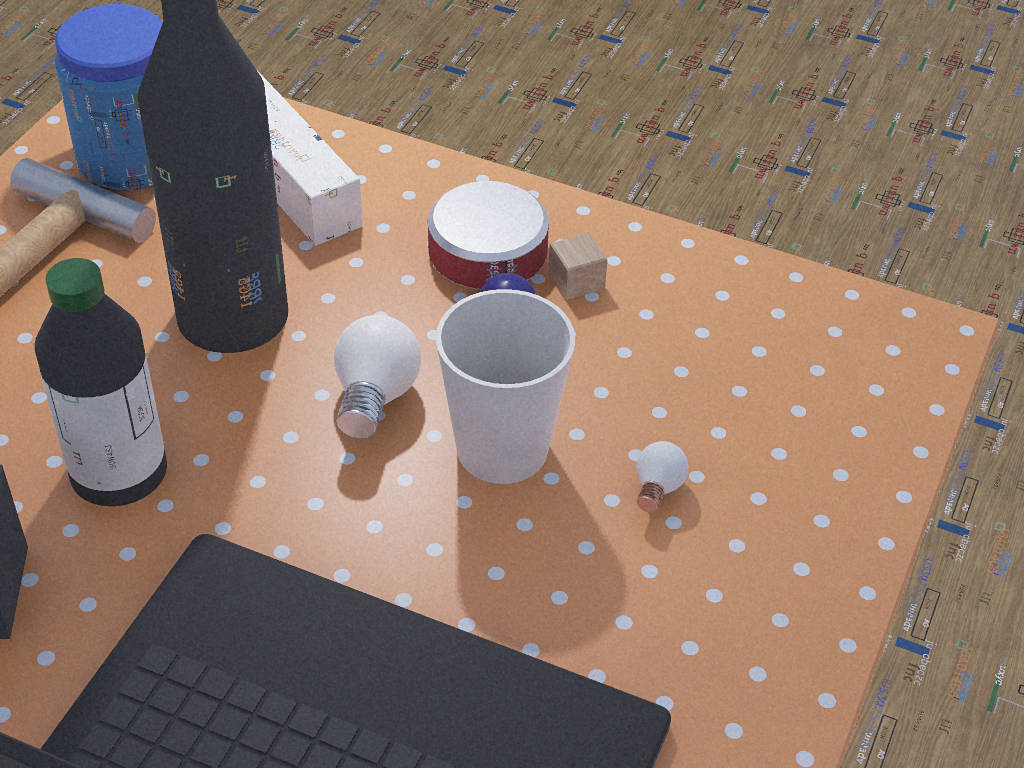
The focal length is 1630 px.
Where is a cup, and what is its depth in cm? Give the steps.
Pixel: (504, 353)
Opposite edges: (496, 290), (531, 475)
Size in the image = √((531 - 496)² + (475 - 290)²) = 188 px
Real size ≈ 11.8 cm
Depth = focal length · real size / size in the image = 1630 · 11.8 / 188 = 102.3 cm
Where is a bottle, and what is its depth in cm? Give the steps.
Pixel: (99, 389)
Opposite edges: (46, 394), (148, 368)
Size in the image = √((148 - 46)² + (394 - 368)²) = 105 px
Real size ≈ 5.9 cm
Depth = focal length · real size / size in the image = 1630 · 5.9 / 105 = 91.6 cm
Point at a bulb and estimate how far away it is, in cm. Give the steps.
Pixel: (659, 473)
Opposite edges: (638, 477), (686, 477)
Size in the image = 686 - 638 = 48 px
Real size ≈ 2.9 cm
Depth = focal length · real size / size in the image = 1630 · 2.9 / 48 = 98.5 cm
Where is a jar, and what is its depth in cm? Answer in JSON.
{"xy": [107, 91], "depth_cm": 113.2}
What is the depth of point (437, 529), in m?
0.993
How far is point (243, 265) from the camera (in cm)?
104.0
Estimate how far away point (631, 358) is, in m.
1.097
